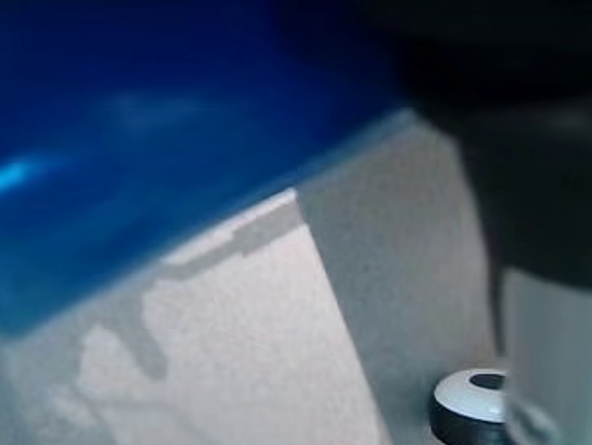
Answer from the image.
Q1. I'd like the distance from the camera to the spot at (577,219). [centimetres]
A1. Roughly 7.4 centimetres.

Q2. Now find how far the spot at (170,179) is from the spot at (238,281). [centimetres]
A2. Looks like 38.2 centimetres.

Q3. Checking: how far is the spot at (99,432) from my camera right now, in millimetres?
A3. The depth is 376 millimetres.

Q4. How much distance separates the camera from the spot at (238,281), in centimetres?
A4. It's about 46.3 centimetres away.

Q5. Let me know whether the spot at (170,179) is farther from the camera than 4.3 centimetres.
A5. yes

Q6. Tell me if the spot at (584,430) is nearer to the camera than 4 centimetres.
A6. no

